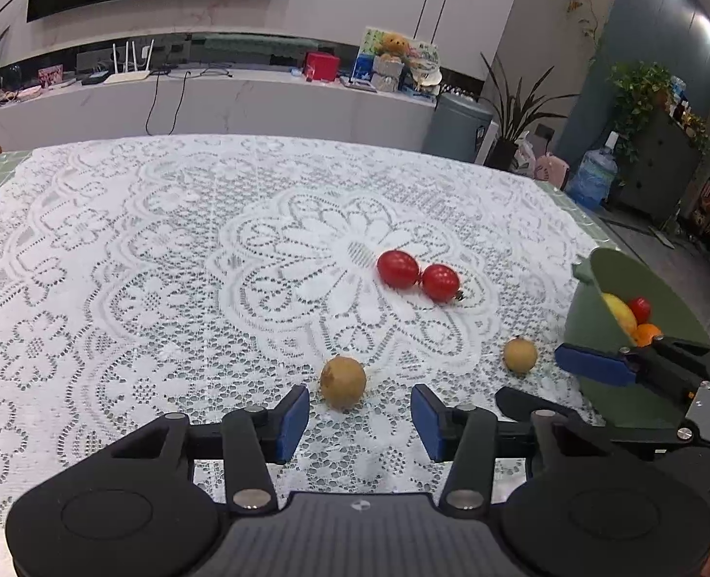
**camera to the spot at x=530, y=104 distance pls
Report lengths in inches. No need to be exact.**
64 inches.

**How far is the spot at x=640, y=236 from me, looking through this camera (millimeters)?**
2127 millimeters.

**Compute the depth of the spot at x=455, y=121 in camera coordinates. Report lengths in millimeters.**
1393 millimeters.

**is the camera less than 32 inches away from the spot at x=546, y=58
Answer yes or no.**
No.

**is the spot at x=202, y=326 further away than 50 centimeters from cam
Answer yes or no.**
No.

